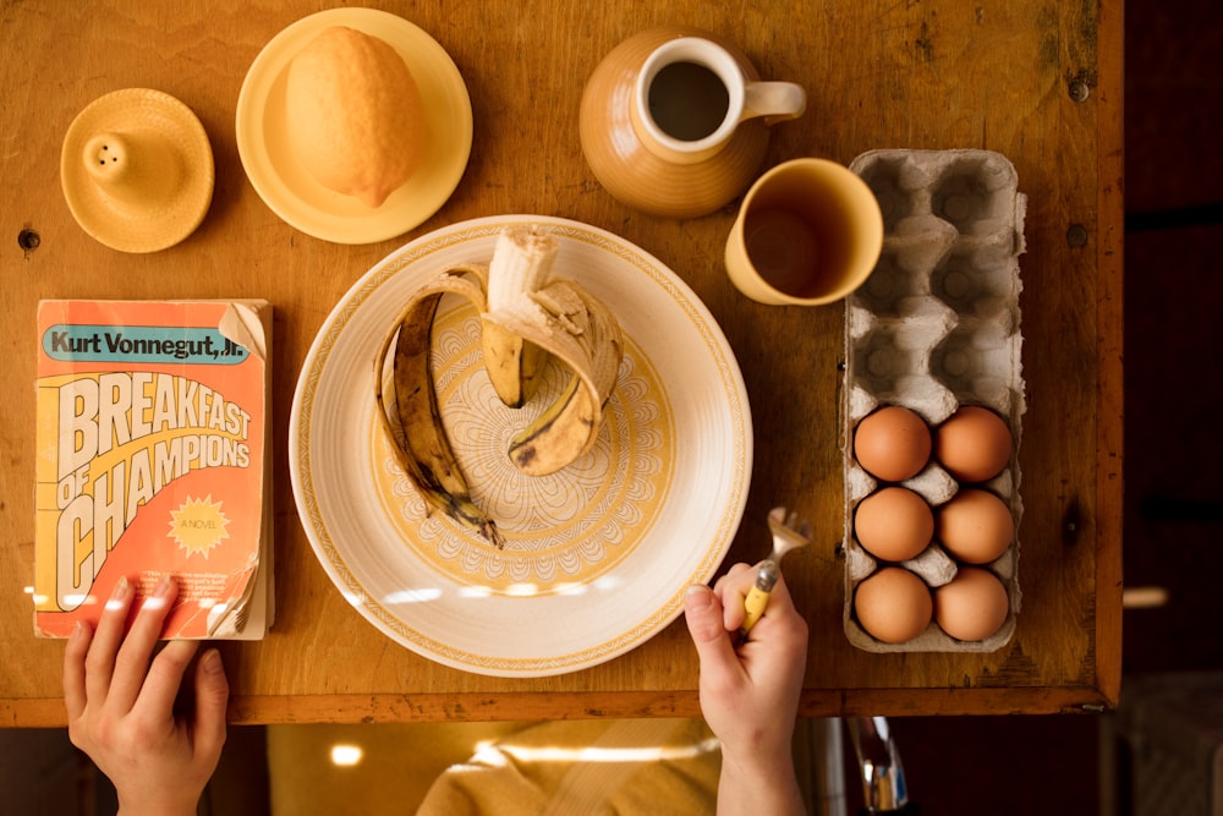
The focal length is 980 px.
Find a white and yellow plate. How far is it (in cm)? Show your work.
Pixel: (554, 524)
Edge pixels: (297, 498), (749, 439)
Size in pixels = √((749 - 297)² + (498 - 439)²) = 456 px
True size ≈ 26.0 cm
Depth = focal length · true size / size in pixels = 980 · 26.0 / 456 = 55.9 cm
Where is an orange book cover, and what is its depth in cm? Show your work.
Pixel: (153, 461)
Edge pixels: (148, 302), (168, 635)
Size in pixels = √((168 - 148)² + (635 - 302)²) = 334 px
True size ≈ 19.0 cm
Depth = focal length · true size / size in pixels = 980 · 19.0 / 334 = 55.7 cm
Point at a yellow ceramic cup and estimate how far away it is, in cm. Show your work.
Pixel: (805, 235)
Edge pixels: (731, 281), (870, 191)
Size in pixels = √((870 - 731)² + (281 - 191)²) = 166 px
True size ≈ 8.9 cm
Depth = focal length · true size / size in pixels = 980 · 8.9 / 166 = 52.5 cm
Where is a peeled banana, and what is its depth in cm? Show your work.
Pixel: (509, 368)
Edge pixels: (418, 491), (555, 241)
Size in pixels = √((555 - 418)² + (491 - 241)²) = 285 px
True size ≈ 15.2 cm
Depth = focal length · true size / size in pixels = 980 · 15.2 / 285 = 52.3 cm
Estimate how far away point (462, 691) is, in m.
0.567
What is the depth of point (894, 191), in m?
0.562
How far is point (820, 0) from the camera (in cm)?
57.2
